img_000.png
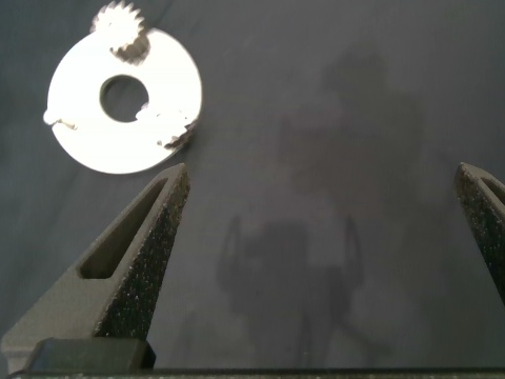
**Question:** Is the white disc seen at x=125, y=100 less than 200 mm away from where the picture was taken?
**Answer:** no

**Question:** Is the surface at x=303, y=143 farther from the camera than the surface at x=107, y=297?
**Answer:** yes

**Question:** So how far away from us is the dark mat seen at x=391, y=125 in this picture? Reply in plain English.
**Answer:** Maybe 313 mm.

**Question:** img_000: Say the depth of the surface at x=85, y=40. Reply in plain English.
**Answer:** That's 337 mm.

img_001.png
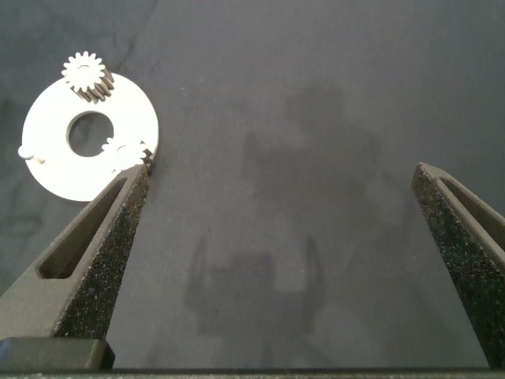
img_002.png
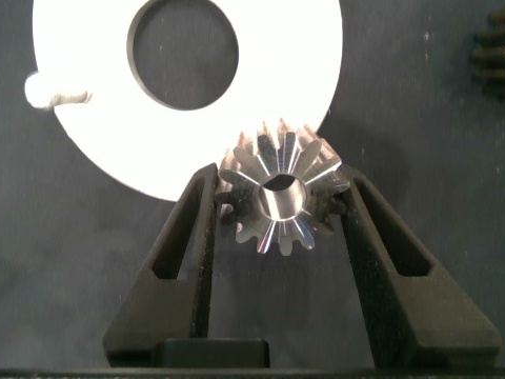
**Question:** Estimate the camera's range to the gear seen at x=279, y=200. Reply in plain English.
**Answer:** 116 mm or so.

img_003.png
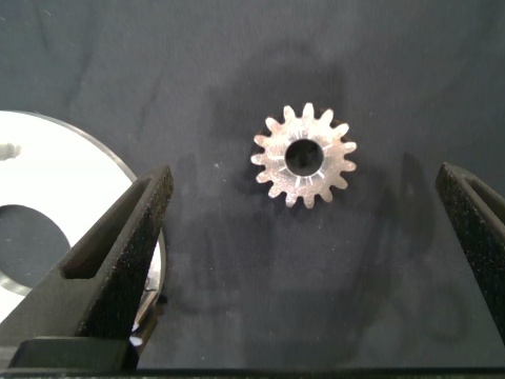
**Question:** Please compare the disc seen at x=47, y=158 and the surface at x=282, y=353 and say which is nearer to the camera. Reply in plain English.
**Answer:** It's the disc seen at x=47, y=158.

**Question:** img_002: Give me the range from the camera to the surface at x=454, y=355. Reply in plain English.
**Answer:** The camera is 63 mm from the surface at x=454, y=355.

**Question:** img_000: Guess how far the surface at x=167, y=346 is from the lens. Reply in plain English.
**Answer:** 314 mm from the camera.

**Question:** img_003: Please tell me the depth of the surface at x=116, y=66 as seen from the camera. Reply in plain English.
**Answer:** 156 mm.

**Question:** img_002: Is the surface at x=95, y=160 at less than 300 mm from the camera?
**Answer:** yes

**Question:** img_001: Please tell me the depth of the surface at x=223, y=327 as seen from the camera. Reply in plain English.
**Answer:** I'd estimate 323 mm.

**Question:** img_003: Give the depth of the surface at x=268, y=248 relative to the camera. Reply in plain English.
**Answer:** Somewhere near 172 mm.

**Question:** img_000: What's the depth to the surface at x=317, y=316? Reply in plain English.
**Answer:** 305 mm.

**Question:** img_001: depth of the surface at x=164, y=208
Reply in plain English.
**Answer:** 341 mm from the camera.

